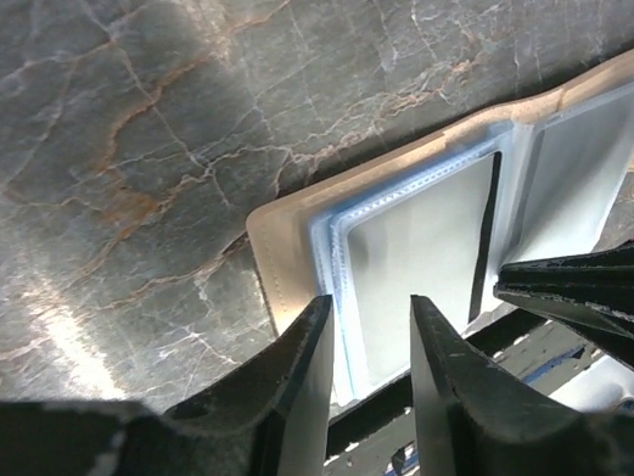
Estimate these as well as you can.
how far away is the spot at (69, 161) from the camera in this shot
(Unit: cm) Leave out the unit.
10.2
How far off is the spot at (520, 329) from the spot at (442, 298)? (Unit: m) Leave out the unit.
0.111
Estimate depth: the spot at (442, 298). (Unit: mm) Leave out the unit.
188
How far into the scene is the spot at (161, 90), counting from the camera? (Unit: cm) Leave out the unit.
10.2
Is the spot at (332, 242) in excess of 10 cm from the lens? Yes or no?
Yes.
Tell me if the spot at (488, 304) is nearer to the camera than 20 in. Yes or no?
Yes.
